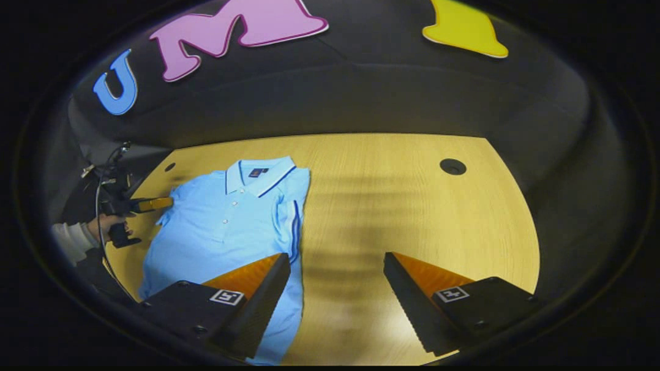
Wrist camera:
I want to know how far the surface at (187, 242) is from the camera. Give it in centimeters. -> about 30.8 cm
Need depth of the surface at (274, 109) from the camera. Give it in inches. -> about 16.4 in
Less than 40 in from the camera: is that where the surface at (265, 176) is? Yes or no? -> yes
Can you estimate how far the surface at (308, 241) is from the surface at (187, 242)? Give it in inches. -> about 10.4 in
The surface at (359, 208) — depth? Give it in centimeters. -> about 32.4 cm
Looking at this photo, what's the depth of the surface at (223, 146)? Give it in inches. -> about 22.2 in
